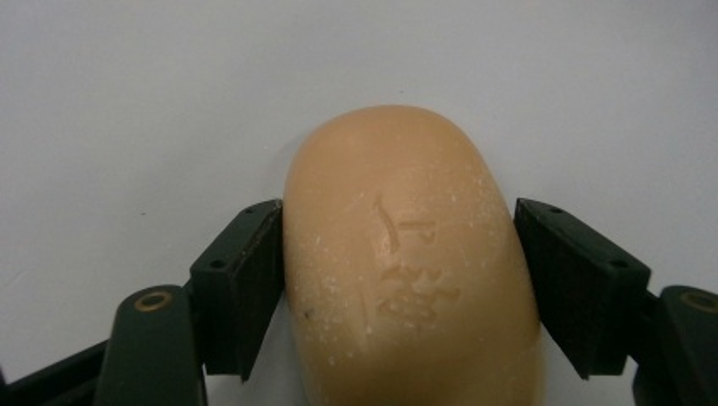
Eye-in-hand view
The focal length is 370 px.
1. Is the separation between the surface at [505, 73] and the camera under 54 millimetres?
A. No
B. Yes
A
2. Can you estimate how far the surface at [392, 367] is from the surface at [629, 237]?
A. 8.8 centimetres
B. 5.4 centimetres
A
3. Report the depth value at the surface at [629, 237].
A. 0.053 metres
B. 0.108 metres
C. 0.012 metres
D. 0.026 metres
B
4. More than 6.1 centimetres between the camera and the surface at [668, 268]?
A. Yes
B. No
A
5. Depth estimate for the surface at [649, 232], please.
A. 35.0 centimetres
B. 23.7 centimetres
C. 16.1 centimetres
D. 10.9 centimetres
D
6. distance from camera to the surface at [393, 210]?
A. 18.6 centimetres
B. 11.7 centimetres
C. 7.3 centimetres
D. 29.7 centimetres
C
